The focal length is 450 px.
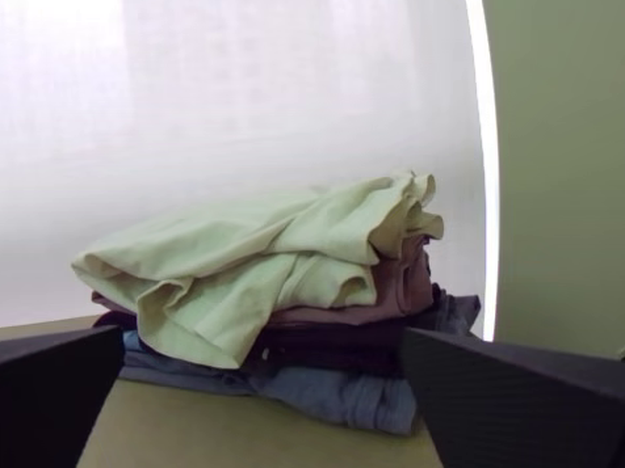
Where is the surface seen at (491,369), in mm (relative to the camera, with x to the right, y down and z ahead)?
(32, 23, 72)

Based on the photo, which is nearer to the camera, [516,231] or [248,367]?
[248,367]

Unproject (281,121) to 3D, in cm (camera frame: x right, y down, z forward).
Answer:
(-4.1, -15.5, 60.8)

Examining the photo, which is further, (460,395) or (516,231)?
(516,231)

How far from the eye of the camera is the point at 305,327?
0.319m

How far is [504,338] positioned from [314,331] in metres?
0.578

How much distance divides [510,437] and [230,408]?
29.4 cm

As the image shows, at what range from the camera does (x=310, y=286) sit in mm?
309

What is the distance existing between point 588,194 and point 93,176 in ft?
2.232

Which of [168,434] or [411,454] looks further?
[168,434]

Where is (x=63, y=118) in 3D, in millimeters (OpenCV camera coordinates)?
(-323, -152, 513)

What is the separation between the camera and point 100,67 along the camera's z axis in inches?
20.30

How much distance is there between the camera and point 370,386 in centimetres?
30.1

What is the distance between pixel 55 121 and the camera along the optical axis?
510mm

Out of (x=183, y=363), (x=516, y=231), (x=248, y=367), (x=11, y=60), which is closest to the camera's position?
(x=248, y=367)

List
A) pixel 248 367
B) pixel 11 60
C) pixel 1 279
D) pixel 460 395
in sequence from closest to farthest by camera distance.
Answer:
pixel 460 395 < pixel 248 367 < pixel 11 60 < pixel 1 279

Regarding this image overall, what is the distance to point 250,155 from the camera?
603 millimetres

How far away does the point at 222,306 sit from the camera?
312mm

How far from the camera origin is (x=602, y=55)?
18.73 inches

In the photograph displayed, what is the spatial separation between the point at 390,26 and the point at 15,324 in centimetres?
71.2

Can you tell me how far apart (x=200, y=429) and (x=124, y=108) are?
16.65 inches

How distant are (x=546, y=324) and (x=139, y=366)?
0.614m

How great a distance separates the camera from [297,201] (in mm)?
352
